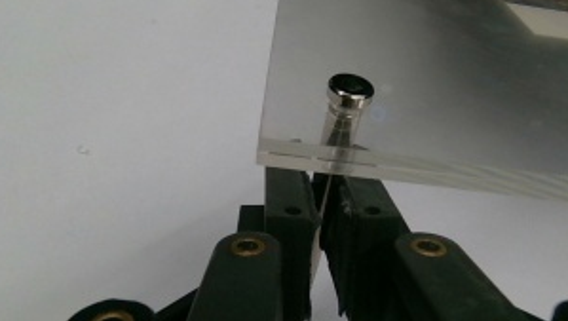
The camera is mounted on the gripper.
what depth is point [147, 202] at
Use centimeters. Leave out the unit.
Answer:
14.4
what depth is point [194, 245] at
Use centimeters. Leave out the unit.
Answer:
13.6
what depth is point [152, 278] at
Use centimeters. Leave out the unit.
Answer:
12.8
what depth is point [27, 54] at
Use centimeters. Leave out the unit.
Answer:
18.2
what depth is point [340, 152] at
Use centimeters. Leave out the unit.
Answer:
9.8
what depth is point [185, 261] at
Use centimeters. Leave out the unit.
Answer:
13.3
